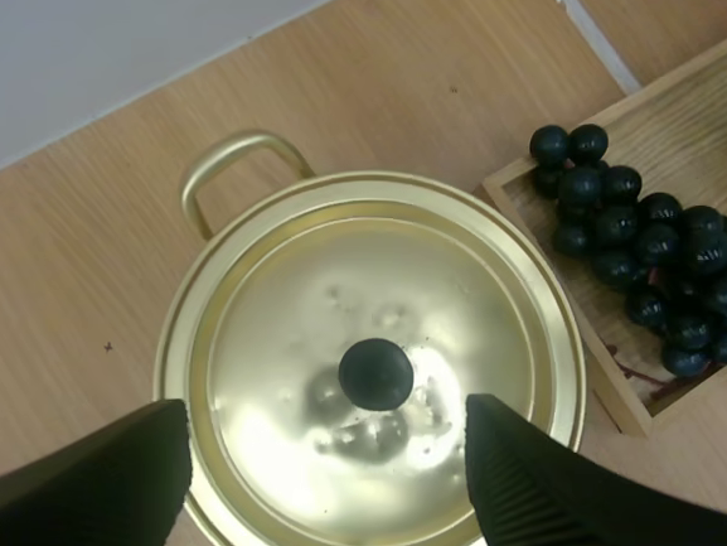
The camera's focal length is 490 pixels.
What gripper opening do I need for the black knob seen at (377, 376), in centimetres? 2.6 centimetres.
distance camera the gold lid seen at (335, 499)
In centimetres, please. 19.0 centimetres.
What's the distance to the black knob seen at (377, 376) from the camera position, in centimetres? 17.0 centimetres.
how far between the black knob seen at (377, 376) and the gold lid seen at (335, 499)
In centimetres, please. 5.8 centimetres.
